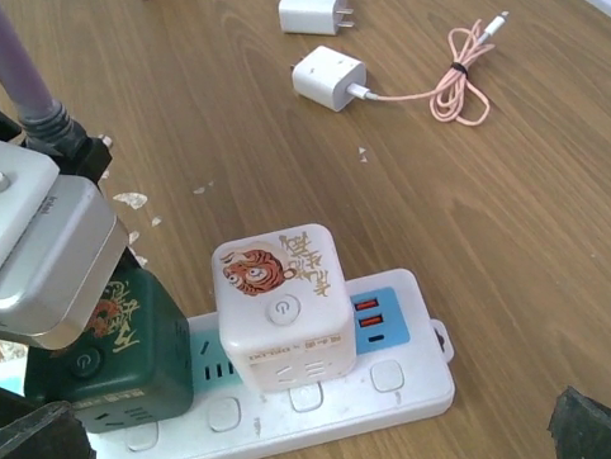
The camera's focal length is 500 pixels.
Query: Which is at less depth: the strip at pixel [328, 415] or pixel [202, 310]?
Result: the strip at pixel [328, 415]
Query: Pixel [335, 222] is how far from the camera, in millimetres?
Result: approximately 340 millimetres
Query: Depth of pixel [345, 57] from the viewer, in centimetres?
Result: approximately 39.8 centimetres
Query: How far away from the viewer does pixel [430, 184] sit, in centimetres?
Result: approximately 34.9 centimetres
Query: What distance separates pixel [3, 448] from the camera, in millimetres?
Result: approximately 71 millimetres
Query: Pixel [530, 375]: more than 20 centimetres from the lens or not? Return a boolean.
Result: true
